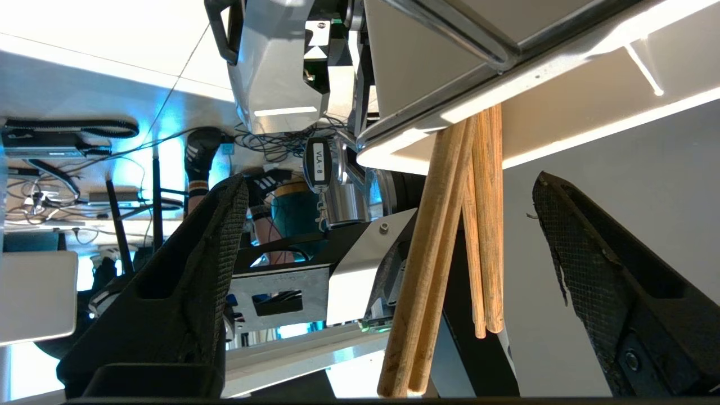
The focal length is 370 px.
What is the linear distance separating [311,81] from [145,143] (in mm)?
852

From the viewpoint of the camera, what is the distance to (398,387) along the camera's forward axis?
0.313ft

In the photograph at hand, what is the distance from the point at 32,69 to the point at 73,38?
164mm

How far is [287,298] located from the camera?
0.41 m

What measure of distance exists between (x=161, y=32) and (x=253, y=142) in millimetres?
567

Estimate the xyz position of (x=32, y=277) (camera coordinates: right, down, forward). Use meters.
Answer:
(-1.656, 0.357, 1.835)

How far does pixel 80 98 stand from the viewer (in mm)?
963

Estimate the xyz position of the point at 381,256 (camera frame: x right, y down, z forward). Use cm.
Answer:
(2.2, 5.1, 37.3)

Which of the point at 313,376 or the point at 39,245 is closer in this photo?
the point at 313,376

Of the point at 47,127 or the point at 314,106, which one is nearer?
the point at 314,106

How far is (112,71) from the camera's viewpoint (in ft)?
2.92

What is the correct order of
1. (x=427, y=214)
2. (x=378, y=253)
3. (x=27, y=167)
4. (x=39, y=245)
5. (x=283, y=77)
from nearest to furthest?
(x=427, y=214) → (x=378, y=253) → (x=283, y=77) → (x=27, y=167) → (x=39, y=245)

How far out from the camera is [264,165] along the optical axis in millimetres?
1581

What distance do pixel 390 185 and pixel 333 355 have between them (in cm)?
80.5

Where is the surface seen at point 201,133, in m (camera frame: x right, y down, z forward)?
(-0.523, -0.245, 1.201)

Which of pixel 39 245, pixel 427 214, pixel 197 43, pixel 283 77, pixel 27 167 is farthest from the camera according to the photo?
pixel 39 245

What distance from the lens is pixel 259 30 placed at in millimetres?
513

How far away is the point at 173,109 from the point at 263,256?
0.90 metres

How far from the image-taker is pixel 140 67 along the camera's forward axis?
89.6 centimetres

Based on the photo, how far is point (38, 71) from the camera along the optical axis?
0.85m

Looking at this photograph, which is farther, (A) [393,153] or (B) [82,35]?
(B) [82,35]

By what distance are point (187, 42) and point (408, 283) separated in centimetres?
94.5

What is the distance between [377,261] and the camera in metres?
0.37
